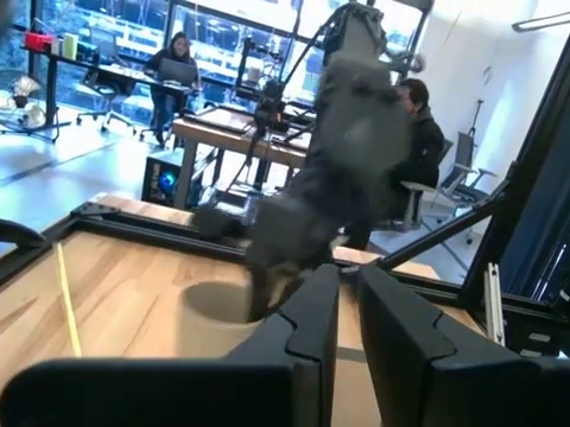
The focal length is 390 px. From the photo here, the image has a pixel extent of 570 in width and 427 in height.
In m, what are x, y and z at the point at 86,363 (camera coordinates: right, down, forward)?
(-0.018, 0.014, 0.036)

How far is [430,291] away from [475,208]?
185mm

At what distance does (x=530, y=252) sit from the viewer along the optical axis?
8.314 feet

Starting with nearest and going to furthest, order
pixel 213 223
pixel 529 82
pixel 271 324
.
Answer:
pixel 271 324 < pixel 213 223 < pixel 529 82

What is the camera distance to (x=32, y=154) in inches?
142.92

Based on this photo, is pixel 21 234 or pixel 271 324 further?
pixel 21 234

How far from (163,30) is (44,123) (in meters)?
1.49

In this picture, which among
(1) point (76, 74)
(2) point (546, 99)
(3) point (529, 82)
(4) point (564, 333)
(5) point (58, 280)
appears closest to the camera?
(5) point (58, 280)

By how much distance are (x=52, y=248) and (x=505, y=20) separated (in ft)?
15.03

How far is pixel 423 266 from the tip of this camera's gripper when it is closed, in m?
0.82

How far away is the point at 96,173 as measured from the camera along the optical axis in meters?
3.53

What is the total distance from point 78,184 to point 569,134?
3.70 m

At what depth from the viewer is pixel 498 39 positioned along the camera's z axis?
3.82 metres

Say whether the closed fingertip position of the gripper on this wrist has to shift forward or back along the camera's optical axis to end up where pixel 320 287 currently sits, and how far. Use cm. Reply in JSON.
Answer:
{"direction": "back", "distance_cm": 2.0}

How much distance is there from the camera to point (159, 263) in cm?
63.5

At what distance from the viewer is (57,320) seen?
462 mm

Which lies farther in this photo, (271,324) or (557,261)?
(557,261)

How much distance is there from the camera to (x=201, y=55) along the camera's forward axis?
395.6 cm

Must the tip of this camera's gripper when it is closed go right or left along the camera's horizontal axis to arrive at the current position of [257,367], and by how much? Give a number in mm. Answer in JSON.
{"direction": "left", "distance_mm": 21}

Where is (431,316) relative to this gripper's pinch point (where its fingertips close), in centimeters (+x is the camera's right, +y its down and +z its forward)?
(0.9, -0.1, -3.8)

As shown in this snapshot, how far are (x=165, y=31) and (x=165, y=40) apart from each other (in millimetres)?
89

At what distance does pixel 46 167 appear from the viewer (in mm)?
3400

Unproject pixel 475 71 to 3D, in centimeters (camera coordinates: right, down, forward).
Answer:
(201.7, -150.2, 391.2)

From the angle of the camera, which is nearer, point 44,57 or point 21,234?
point 21,234

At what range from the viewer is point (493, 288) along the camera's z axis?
2.216 ft

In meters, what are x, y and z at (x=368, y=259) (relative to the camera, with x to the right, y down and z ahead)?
(0.181, 0.099, 0.817)

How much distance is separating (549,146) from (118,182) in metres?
3.43
